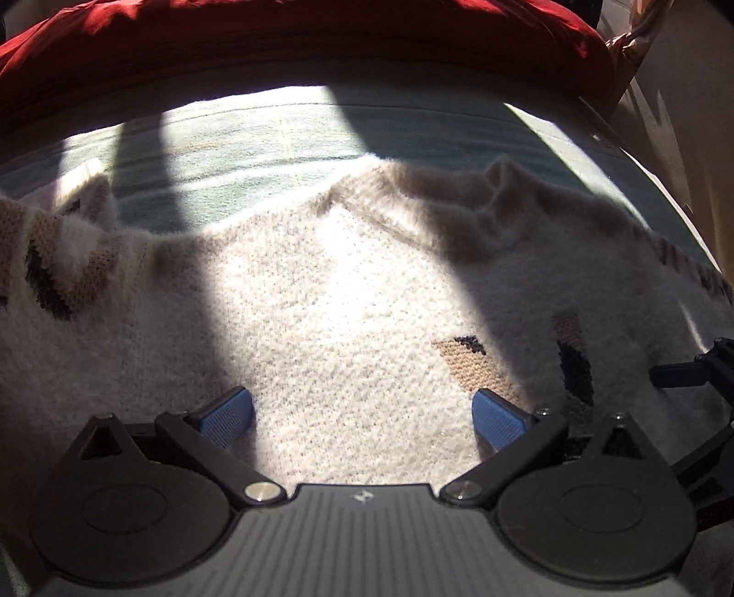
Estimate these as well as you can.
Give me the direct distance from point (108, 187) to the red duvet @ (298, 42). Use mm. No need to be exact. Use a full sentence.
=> The estimated distance from the red duvet @ (298, 42) to point (108, 187) is 330 millimetres.
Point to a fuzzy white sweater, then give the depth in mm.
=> (348, 295), 179 millimetres
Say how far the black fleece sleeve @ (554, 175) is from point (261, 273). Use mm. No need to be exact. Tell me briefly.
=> This photo doesn't show any black fleece sleeve.
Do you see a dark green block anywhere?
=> no
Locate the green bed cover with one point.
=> (412, 129)
